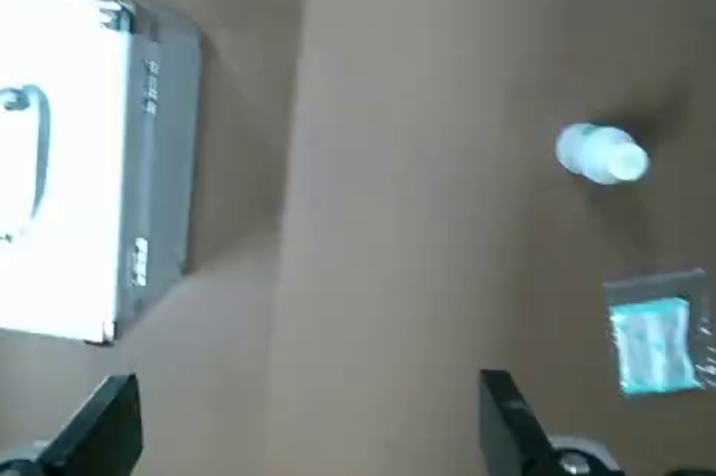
Question: How far is the box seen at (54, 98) from the fingertips, broken down into sideways, up-down and forward-back?
Answer: Move the gripper 19.2 centimeters left, 7.9 centimeters up and 24.8 centimeters forward.

